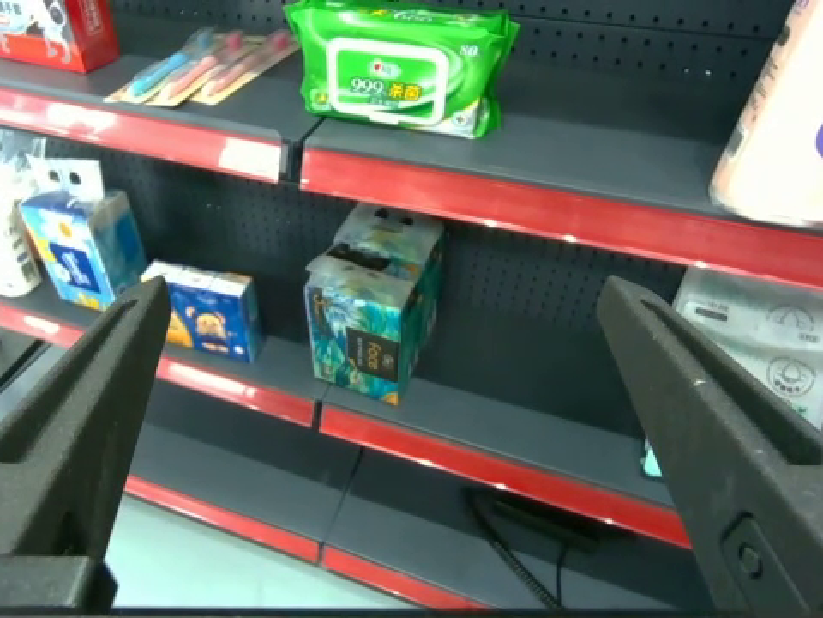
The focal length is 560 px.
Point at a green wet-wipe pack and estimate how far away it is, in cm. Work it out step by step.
Location: (402, 59)
Opposite edges: (303, 59), (496, 75)
Size in pixels = sqrt((496 - 303)^2 + (75 - 59)^2) = 194 px
Actual size: about 18.0 cm
Depth = focal length * actual size / size in pixels = 560 * 18.0 / 194 = 52.0 cm
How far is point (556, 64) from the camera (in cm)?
66.4
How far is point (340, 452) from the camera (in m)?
1.120
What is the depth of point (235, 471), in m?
1.079
